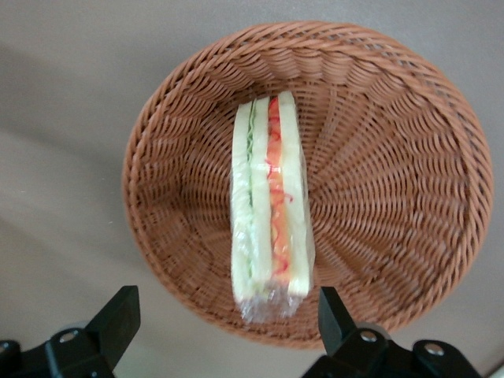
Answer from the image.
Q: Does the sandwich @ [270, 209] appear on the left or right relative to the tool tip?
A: Right
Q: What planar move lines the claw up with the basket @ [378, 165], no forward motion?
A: Right: 121 millimetres / up: 58 millimetres
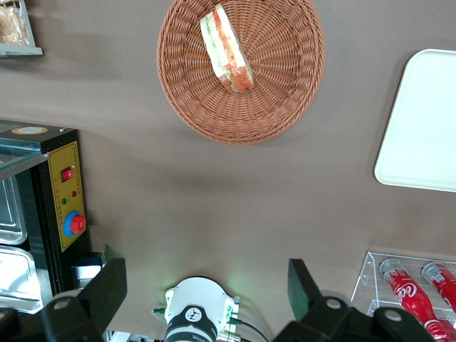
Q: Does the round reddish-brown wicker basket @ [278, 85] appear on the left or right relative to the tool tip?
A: Right
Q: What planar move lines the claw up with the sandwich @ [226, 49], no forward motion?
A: Right: 8 millimetres / up: 207 millimetres
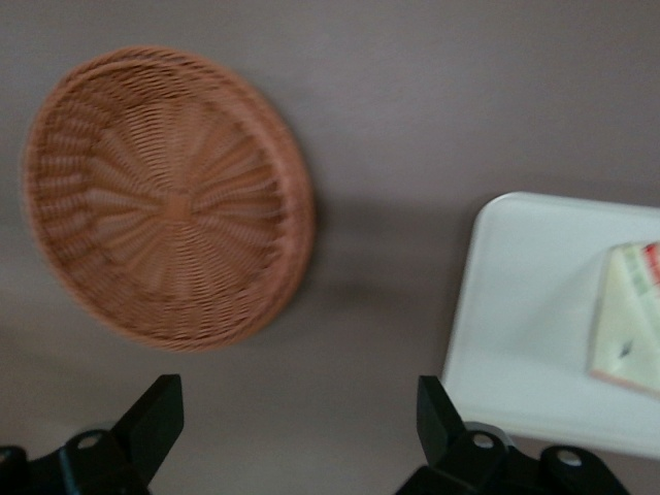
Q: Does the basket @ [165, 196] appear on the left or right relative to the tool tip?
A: Left
